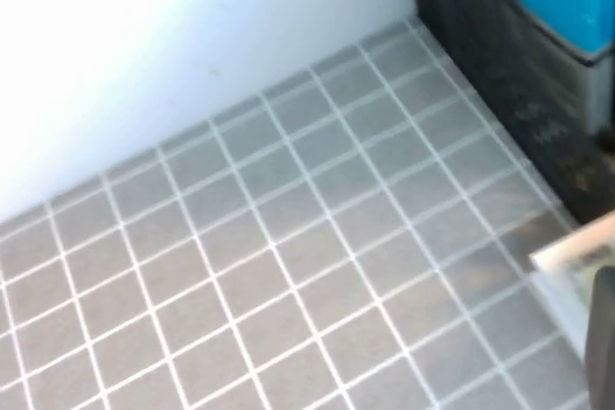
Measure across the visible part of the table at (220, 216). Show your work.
Real span ≈ 45.4 cm
Opposite edges: (23, 216), (564, 216)
Span in pixels = 564 - 23 = 541 px
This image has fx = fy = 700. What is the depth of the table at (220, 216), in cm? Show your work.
Depth = focal length × real span / span in pixels = 700 × 45.4 / 541 = 58.7 cm
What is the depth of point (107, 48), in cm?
55.4
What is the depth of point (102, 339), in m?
0.539
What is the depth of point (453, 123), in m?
0.606
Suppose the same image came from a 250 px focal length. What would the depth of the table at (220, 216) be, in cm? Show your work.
Depth = focal length × real span / span in pixels = 250 × 45.4 / 541 = 21.0 cm
